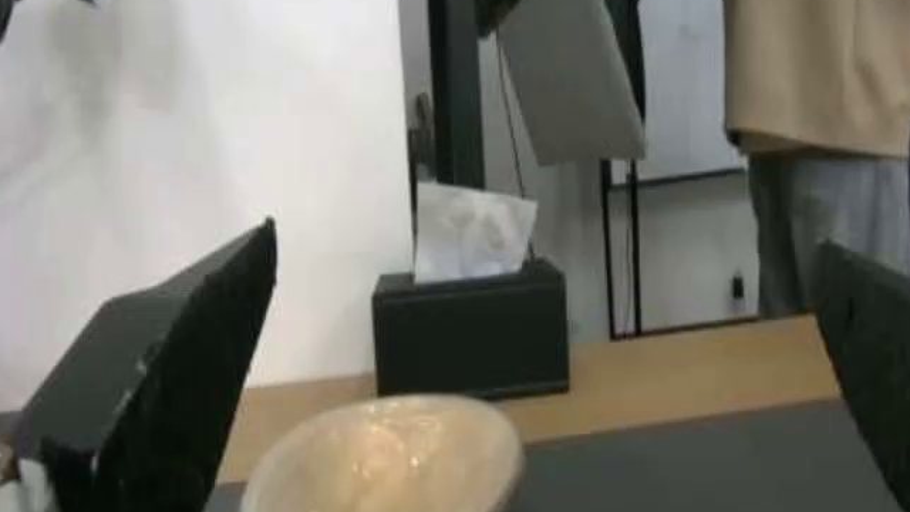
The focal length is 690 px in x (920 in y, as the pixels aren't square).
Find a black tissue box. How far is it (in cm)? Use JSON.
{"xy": [485, 339], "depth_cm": 70.4}
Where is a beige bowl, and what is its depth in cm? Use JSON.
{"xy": [371, 509], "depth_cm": 43.9}
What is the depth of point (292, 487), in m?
0.404
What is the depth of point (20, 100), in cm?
80.1
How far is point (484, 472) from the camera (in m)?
0.413
